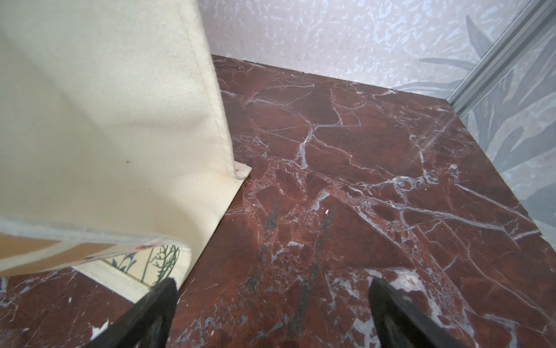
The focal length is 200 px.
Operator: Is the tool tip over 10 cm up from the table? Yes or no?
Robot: No
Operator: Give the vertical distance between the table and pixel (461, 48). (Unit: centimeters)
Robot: It's 6.9 cm up.
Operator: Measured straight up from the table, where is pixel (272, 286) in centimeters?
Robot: It's 0.0 cm up.
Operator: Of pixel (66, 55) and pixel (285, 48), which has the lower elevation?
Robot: It's pixel (285, 48).
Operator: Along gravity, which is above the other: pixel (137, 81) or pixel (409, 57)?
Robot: It's pixel (137, 81).
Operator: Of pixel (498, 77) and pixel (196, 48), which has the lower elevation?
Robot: It's pixel (498, 77).
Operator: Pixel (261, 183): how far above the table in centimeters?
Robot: Its height is 0.0 cm.
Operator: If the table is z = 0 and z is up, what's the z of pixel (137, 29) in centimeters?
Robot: Its height is 13.7 cm.
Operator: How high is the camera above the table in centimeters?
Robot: It's 17.4 cm up.
